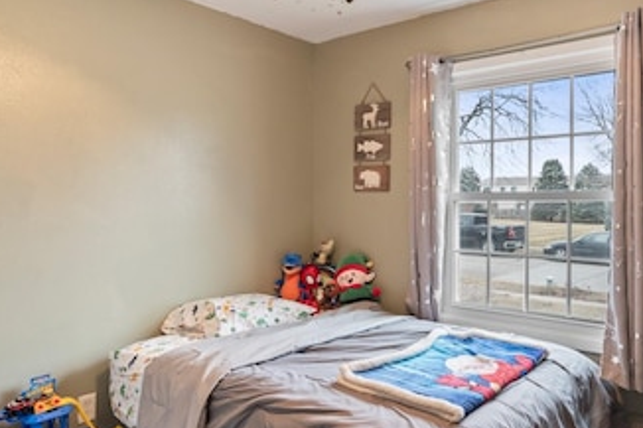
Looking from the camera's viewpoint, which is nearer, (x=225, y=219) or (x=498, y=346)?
(x=498, y=346)

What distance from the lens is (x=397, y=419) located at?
61.2 inches

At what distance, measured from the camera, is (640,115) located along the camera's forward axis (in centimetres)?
214

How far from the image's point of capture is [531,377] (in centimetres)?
188

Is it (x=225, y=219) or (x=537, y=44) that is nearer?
(x=537, y=44)

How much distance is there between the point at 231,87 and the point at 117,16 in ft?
2.36

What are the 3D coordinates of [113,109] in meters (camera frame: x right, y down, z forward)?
(-1.02, -0.52, 2.69)

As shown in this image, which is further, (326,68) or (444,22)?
(326,68)

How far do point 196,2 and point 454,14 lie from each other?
147 cm

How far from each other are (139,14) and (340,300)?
1936mm

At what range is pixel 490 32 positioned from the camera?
278 cm

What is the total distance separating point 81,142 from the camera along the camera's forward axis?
259cm

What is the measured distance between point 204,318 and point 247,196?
87cm

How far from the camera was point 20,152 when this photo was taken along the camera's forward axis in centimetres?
240

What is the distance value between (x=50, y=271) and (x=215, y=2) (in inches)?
66.4

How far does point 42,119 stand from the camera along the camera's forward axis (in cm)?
247

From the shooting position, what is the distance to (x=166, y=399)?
210 cm

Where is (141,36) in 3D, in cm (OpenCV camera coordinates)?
(-92, -92, 280)

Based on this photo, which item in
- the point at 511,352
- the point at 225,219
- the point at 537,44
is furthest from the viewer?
the point at 225,219

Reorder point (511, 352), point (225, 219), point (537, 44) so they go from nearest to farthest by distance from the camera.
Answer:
point (511, 352), point (537, 44), point (225, 219)

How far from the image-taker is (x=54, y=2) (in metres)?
2.52

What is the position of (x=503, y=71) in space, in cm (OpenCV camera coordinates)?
(102, -78, 277)

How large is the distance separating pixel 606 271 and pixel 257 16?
8.08 feet
